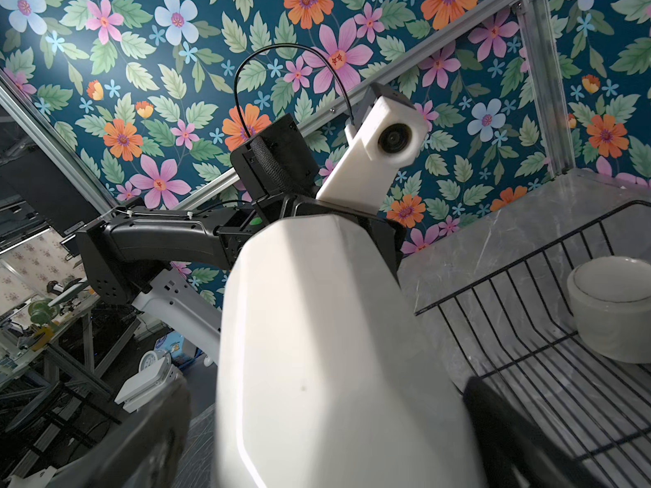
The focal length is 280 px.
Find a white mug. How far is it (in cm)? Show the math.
Location: (627, 307)
Edges: (619, 360), (641, 260)
Size in pixels = √((641 − 619)² + (360 − 260)²) = 102 px
Physical size ≈ 10.9 cm
Depth = focal length × physical size ÷ size in pixels = 280 × 10.9 ÷ 102 = 29.9 cm
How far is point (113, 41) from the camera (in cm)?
59.4
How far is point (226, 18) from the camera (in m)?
0.579
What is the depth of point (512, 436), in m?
0.069
